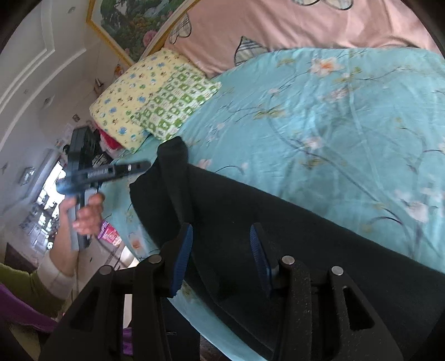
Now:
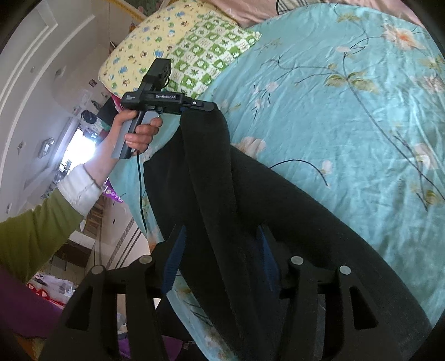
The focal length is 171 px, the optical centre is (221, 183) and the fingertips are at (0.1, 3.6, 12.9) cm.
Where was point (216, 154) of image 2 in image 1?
[178, 169]
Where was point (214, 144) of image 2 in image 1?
[178, 162]
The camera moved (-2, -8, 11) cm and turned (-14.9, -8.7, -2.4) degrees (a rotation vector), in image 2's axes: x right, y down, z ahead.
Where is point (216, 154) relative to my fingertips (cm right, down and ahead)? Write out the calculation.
Match in image 1: (178, 169)
Lens distortion: small
With the camera's turn undone = (178, 169) rotated by (14.9, 8.7, 2.4) degrees = (205, 122)
Disparity in y = 122 - 154 = -32 px
Pixels from centre = 122 - 183 = -61 px
Depth = (focal length · move down - pixels from centre · move ahead) / disparity = (171 · (-8) - (-61) · 11) / (-32) = (-1368 - (-671)) / (-32) = -697 / (-32) = 21.8 cm
Right of the camera = (x - centre x) · depth / focal length = (216 - 221) · 21.8 / 171 = -0.6 cm
Down from the camera = (y - centre y) · depth / focal length = (154 - 183) · 21.8 / 171 = -3.7 cm
Offset = (right, down, depth) - fingertips = (-0.6, -3.7, 21.8) - (0.1, 3.6, 12.9) = (-0.7, -7.3, 8.9) cm
Would the fingertips close on that exact spot? no
